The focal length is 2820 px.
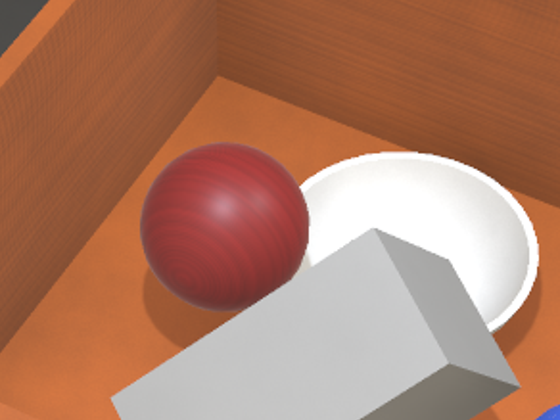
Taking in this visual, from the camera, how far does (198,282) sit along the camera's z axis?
92.3 centimetres

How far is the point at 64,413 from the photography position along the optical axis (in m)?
0.950

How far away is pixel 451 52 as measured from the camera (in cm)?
98.6

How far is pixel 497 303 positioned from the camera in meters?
0.970

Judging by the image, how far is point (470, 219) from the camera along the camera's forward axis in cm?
99.4

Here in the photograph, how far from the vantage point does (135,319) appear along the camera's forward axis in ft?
3.209

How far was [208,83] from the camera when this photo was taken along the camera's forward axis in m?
1.052

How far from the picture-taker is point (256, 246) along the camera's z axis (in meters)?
0.918
